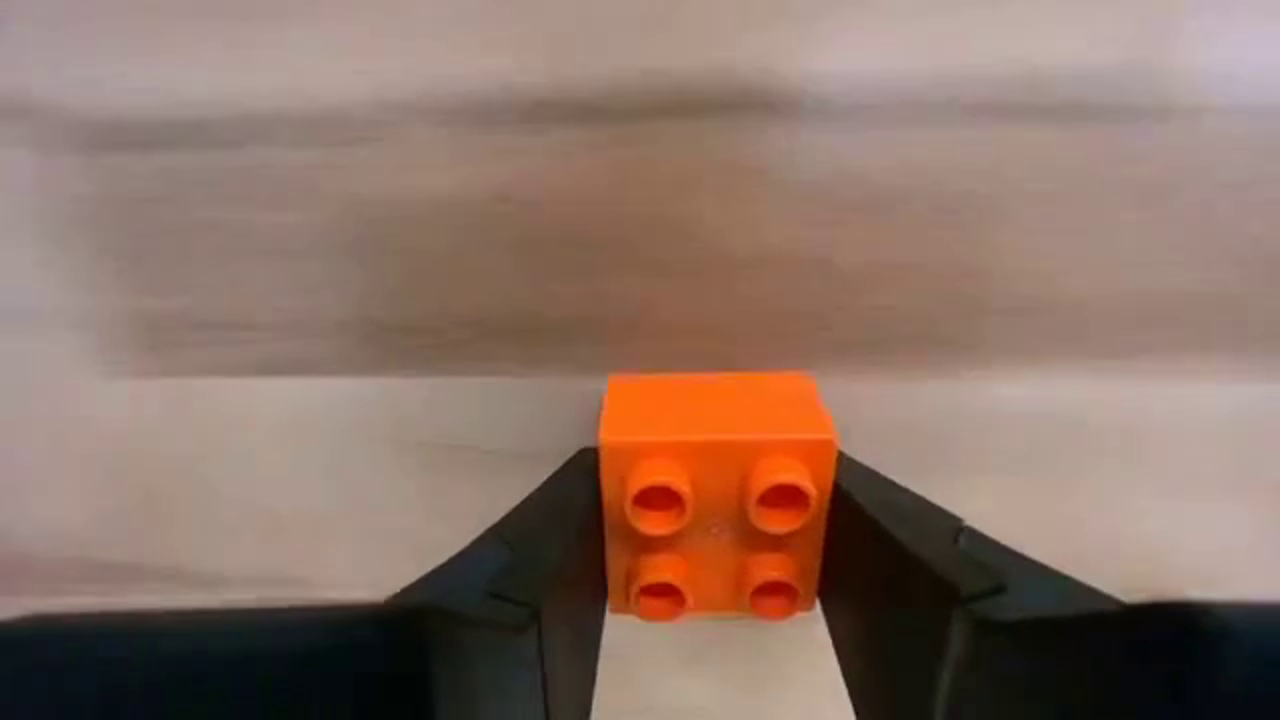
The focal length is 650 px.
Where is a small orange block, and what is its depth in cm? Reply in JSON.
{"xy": [717, 439], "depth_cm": 8.6}
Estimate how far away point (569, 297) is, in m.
0.102
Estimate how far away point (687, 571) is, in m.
0.093
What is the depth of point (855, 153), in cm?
9.4
